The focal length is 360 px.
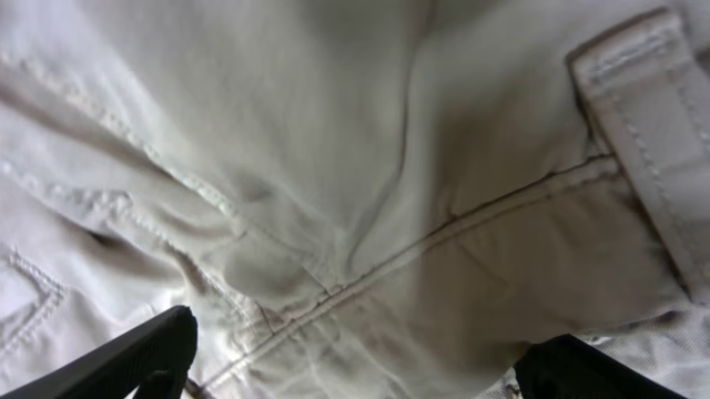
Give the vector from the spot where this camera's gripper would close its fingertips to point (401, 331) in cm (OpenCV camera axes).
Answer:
(1.3, 0.4, 0.7)

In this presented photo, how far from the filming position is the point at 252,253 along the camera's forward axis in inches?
4.39

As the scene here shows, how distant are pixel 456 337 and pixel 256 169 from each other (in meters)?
0.07

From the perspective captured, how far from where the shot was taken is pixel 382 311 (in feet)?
0.34

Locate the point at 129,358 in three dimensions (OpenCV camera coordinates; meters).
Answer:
(-0.044, 0.031, 0.069)

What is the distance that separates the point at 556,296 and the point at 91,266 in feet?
0.51

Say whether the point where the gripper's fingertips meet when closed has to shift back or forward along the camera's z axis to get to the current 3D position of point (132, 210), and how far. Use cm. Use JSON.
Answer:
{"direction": "forward", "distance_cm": 2.6}

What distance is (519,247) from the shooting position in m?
0.09

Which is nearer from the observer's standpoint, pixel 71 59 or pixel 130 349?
pixel 130 349

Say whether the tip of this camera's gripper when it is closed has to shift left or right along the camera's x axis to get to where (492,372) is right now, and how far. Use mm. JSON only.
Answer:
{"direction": "right", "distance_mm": 39}

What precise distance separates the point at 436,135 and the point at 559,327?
58 mm

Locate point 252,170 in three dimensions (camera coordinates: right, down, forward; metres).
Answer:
(-0.030, -0.009, 0.103)

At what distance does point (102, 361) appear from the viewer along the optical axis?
0.210ft

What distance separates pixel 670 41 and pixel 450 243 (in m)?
0.06

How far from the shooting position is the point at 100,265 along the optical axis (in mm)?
133

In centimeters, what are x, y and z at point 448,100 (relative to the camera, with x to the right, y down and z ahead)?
(2.1, -2.3, 8.4)

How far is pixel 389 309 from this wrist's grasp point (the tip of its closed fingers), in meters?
0.01

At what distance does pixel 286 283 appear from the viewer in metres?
0.11

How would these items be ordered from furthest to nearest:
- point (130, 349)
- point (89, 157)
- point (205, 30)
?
point (89, 157) > point (205, 30) > point (130, 349)

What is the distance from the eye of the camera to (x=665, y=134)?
74 millimetres

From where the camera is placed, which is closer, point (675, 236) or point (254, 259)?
point (675, 236)

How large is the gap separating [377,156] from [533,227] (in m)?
0.04

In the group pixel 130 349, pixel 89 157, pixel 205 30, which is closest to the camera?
pixel 130 349

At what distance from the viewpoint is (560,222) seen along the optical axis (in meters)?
0.08

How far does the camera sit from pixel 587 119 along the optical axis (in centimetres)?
7.7

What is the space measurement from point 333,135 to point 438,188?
30mm

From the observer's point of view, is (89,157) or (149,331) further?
(89,157)
